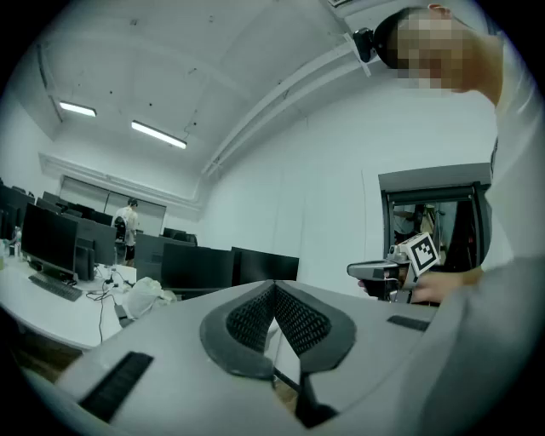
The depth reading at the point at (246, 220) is 169 cm.
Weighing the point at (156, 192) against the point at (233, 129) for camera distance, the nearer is the point at (233, 129).
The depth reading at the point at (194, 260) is 82 cm.
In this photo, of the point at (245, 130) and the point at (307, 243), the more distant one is the point at (245, 130).
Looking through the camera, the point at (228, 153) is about 227 cm away.
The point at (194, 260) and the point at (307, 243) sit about 85 cm from each other.
